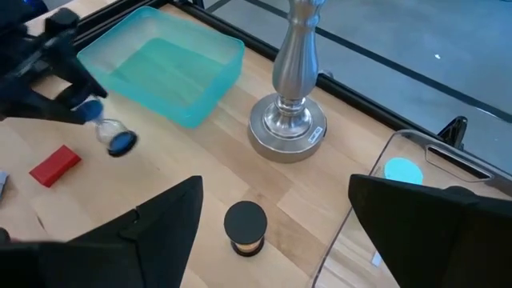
To reach the teal cylinder, the orange-based sand timer seen at [245, 228] would have to move horizontally in the image, toward the right.
the on-screen vertical direction for getting the small sand timer seen at [108, 126] to the orange-based sand timer seen at [245, 228] is down
The sideways direction that takes the gripper away from the small sand timer seen at [108, 126] is right.
The answer for where the teal cylinder is vertically in the image relative to the orange-based sand timer seen at [245, 228] is up.
